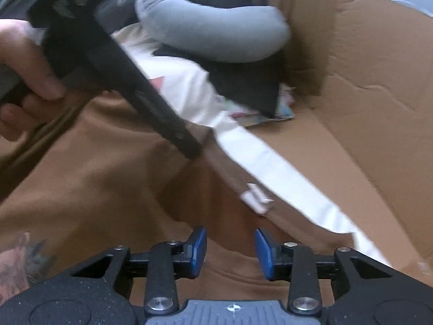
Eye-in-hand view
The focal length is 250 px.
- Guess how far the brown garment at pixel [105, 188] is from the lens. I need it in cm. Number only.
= 20.5
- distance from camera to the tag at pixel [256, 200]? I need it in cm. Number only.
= 21.0
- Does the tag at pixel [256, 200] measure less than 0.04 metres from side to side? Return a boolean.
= True
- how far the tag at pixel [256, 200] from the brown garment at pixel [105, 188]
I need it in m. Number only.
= 0.138
